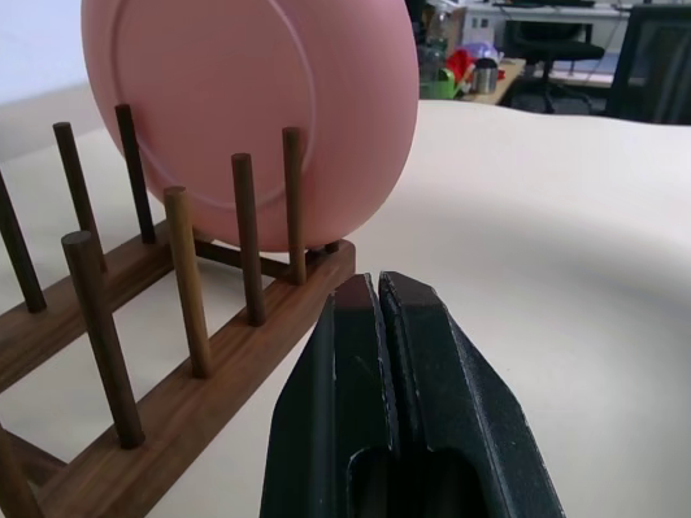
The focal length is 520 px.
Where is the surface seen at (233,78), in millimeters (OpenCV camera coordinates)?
(-51, -82, 226)

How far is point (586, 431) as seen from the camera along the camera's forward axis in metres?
0.199

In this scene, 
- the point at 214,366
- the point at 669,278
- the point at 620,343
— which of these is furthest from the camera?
the point at 669,278

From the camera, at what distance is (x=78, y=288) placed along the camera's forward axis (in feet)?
0.445

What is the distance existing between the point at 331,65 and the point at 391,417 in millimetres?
170

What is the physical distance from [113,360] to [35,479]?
58 mm

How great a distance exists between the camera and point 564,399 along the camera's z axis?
0.701ft

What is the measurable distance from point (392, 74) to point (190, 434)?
0.518 feet

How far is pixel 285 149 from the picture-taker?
0.727 ft

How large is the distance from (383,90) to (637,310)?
18.0cm

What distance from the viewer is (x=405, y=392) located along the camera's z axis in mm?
67

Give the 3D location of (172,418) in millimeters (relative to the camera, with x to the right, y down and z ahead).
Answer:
(-61, 57, 179)

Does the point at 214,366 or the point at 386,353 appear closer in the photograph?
the point at 386,353

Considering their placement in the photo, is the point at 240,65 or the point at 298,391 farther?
the point at 240,65

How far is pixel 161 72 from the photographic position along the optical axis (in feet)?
0.792

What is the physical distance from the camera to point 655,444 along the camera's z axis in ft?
0.639

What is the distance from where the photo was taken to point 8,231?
0.210 m

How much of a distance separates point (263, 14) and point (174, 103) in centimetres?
7.1

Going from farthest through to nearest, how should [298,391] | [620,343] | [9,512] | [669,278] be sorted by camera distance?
[669,278] → [620,343] → [9,512] → [298,391]

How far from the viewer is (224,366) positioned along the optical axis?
0.670 feet

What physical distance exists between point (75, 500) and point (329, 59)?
0.177m

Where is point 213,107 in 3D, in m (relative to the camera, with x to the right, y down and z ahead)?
(-0.063, -0.072, 0.239)

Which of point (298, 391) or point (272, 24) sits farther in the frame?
point (272, 24)
